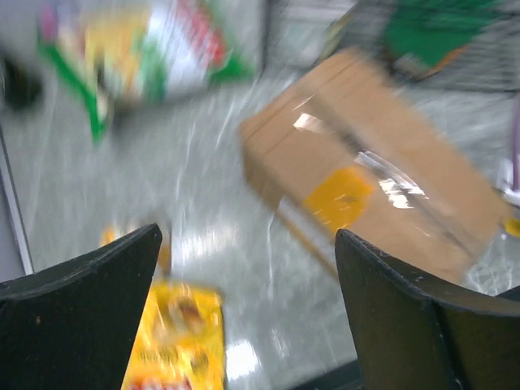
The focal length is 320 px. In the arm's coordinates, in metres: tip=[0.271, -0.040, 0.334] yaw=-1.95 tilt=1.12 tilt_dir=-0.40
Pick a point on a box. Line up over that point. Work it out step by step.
Box: pixel (340, 154)
Spot straight below the gripper: (247, 262)
Offset right in the picture ≈ 0.089 m
Offset up in the picture ≈ 0.098 m
Picture right, in the arm's axes = (cos(yaw), sin(yaw)) = (cos(-1.95), sin(-1.95)) = (-0.370, -0.929)
Picture up, in the arm's axes = (-sin(yaw), cos(yaw)) = (0.929, -0.370)
Move = offset right × picture right + offset up × picture up = 0.089 × (-0.370, -0.929) + 0.098 × (0.929, -0.370) = (0.058, -0.119) m
New position = tip + move = (0.271, -0.040) + (0.058, -0.119) = (0.329, -0.159) m
Length of the move = √(0.058² + (-0.119)²) = 0.132 m
Lined up to begin with (within 0.02 m)? 0.132 ≥ 0.02, so no
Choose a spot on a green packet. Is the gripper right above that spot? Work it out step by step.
Green packet: pixel (131, 57)
Spot straight below the gripper: (247, 262)
Offset right in the picture ≈ -0.159 m
Offset up in the picture ≈ 0.256 m
Picture right, in the arm's axes = (cos(yaw), sin(yaw)) = (cos(-1.95), sin(-1.95)) = (-0.370, -0.929)
Picture up, in the arm's axes = (-sin(yaw), cos(yaw)) = (0.929, -0.370)
Move = offset right × picture right + offset up × picture up = -0.159 × (-0.370, -0.929) + 0.256 × (0.929, -0.370) = (0.297, 0.053) m
New position = tip + move = (0.271, -0.040) + (0.297, 0.053) = (0.568, 0.013) m
Length of the move = √(0.297² + 0.053²) = 0.302 m
Lined up (within 0.02 m)? 0.302 ≥ 0.02, so no
